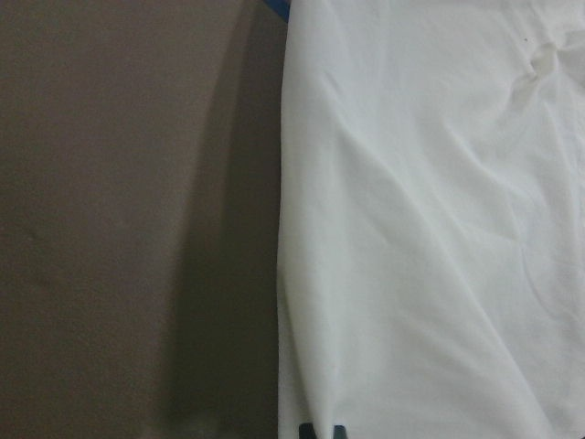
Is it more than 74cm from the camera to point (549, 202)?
No.

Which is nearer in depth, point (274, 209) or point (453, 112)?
Point (274, 209).

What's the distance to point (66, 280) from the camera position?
14.2cm.

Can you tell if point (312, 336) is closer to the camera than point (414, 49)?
Yes.

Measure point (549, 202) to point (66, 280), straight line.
31.7cm.

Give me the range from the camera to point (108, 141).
15.8cm.

